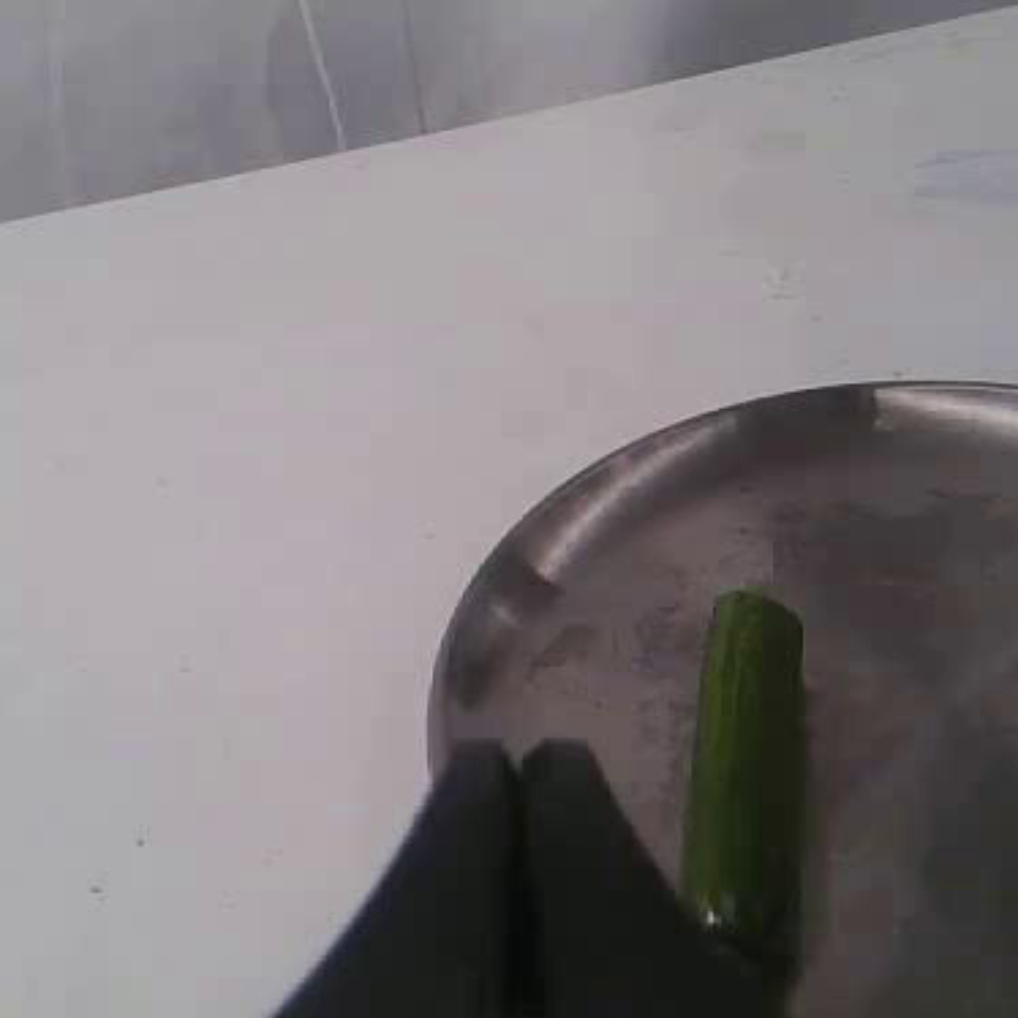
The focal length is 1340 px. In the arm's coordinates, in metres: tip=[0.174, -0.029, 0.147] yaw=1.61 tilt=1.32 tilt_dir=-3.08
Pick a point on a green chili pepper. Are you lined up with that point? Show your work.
Green chili pepper: pixel (747, 760)
Going straight down, the gripper lands: below the image
Offset right in the image ~ 0.042 m
Offset up in the image ~ 0.123 m
Image right, in the arm's axes = (cos(yaw), sin(yaw)) = (cos(1.61), sin(1.61)) = (-0.039, 0.999)
Image up, in the arm's axes = (-sin(yaw), cos(yaw)) = (-0.999, -0.039)
Move = offset right * image right + offset up * image up = 0.042 * (-0.039, 0.999) + 0.123 * (-0.999, -0.039) = (-0.125, 0.037) m
New position = tip + move = (0.174, -0.029) + (-0.125, 0.037) = (0.049, 0.008) m
Length of the move = sqrt((-0.125)**2 + 0.037**2) = 0.130 m
Lined up (within 0.02 m)? 0.130 >= 0.02, so no
